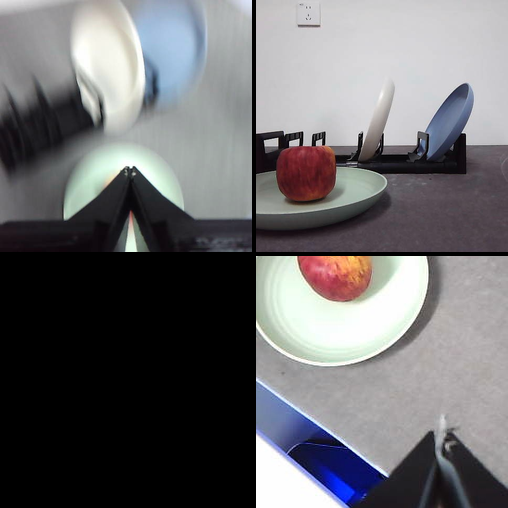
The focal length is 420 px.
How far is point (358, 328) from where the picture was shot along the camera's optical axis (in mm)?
465

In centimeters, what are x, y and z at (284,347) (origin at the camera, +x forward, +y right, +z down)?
(45.8, -10.1, -3.7)

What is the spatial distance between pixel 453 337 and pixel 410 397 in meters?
0.081

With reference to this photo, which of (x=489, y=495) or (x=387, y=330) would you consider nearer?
(x=489, y=495)

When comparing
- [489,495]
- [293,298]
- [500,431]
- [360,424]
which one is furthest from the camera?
[293,298]

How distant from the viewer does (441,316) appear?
1.492ft

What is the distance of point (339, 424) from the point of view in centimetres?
44.8

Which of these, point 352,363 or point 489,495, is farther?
point 352,363

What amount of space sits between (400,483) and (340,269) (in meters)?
0.351

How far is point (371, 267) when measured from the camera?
1.465 feet

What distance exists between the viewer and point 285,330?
18.63 inches

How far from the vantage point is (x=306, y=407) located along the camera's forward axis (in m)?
0.458

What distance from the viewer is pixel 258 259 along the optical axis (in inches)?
19.01

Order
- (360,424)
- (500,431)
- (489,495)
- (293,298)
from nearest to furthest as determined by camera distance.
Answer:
(489,495) → (500,431) → (360,424) → (293,298)

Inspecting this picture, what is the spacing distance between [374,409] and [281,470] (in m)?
0.110

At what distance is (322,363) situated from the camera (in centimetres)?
44.6

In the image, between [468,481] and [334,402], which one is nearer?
[468,481]

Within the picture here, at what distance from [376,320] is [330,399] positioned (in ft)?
0.324

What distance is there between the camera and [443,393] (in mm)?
435

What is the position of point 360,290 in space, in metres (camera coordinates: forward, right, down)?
(0.443, -0.023, -0.096)

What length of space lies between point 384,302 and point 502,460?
0.213m

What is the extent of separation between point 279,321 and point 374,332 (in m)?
0.104

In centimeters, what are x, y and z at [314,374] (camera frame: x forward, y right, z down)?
(46.6, -7.1, -0.8)
